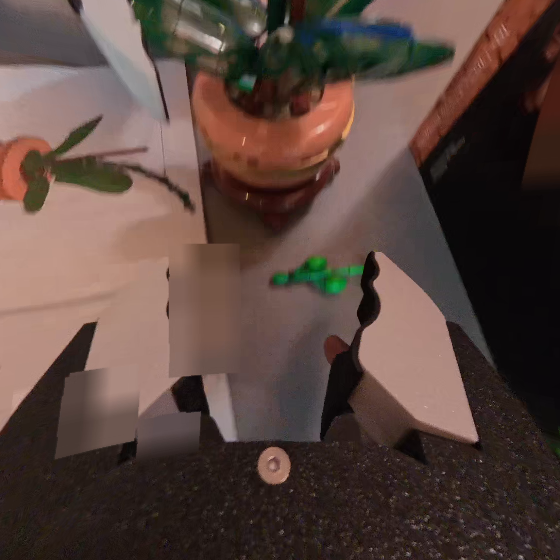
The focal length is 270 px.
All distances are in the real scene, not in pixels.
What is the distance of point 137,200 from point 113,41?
85 mm

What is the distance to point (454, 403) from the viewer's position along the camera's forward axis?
65mm

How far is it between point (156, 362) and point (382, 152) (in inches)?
8.44

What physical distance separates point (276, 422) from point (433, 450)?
4.49 inches

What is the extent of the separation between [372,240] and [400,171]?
0.208 feet

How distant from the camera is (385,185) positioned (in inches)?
7.98

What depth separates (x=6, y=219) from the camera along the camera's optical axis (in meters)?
0.177

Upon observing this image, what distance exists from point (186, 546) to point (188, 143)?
0.222 meters

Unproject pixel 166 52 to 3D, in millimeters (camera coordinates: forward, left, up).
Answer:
(102, 43, 86)

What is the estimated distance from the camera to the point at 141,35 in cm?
13.8

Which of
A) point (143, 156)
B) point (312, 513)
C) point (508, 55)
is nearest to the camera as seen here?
point (312, 513)

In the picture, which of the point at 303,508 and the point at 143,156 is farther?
the point at 143,156

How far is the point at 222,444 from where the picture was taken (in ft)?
0.175

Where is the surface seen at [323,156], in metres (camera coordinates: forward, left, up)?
(0.133, -0.021, 0.060)

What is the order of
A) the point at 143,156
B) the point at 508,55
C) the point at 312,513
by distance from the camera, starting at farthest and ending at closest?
the point at 143,156, the point at 508,55, the point at 312,513

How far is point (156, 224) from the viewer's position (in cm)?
18.3

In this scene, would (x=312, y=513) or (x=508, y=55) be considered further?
(x=508, y=55)

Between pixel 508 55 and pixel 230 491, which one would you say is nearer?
pixel 230 491

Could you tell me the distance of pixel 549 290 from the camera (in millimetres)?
130

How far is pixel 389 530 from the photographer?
4.3cm

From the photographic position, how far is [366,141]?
212 millimetres

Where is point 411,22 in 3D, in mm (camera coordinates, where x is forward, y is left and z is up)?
(253, -122, 239)

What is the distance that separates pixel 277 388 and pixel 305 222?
0.109 metres
